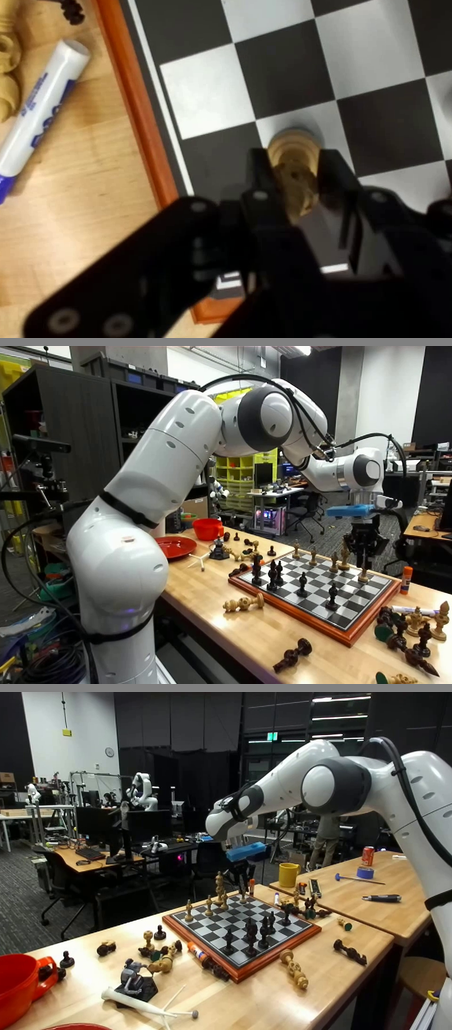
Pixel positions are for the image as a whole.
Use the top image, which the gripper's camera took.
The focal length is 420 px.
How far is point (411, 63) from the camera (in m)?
0.196
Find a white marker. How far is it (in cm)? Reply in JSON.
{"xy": [37, 109], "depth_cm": 24.4}
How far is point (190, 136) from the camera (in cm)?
22.7
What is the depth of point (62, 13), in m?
0.246
